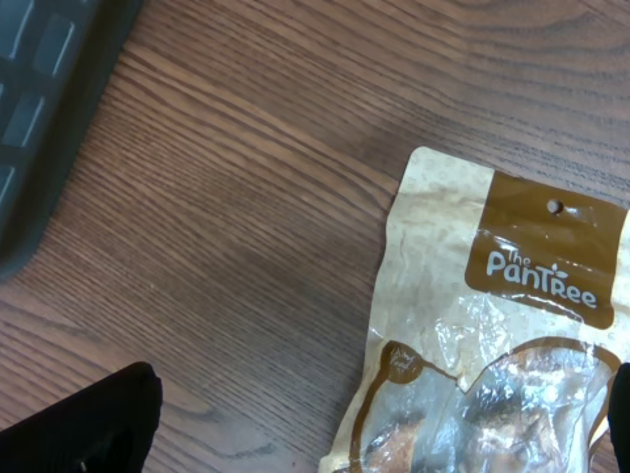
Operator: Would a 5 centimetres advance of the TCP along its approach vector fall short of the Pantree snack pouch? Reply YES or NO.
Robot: YES
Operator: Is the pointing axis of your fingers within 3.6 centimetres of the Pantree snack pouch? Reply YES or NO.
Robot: NO
